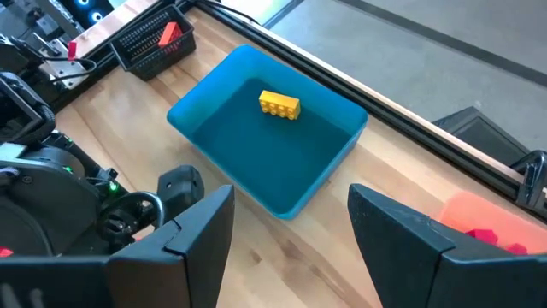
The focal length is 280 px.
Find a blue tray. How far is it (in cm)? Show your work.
Location: (266, 145)
Opposite edges: (225, 172), (305, 76)
Size in the image = √((305 − 225)² + (172 − 76)²) = 125 px
Real size ≈ 19.4 cm
Depth = focal length × real size / size in the image = 280 × 19.4 / 125 = 43.5 cm
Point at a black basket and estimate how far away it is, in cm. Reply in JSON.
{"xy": [155, 38], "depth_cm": 61.2}
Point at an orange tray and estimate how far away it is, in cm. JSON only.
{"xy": [500, 215], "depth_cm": 29.9}
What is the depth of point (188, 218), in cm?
7.6
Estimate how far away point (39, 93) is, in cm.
54.6
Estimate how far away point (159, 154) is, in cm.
48.5
